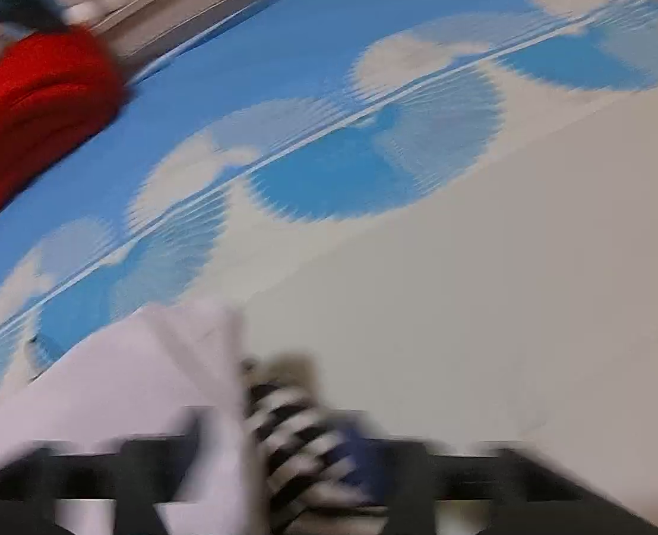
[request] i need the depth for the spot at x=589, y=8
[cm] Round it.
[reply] Estimated at 46 cm.
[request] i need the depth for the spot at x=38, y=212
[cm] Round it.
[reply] Estimated at 67 cm.
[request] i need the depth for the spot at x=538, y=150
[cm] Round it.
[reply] Estimated at 34 cm.
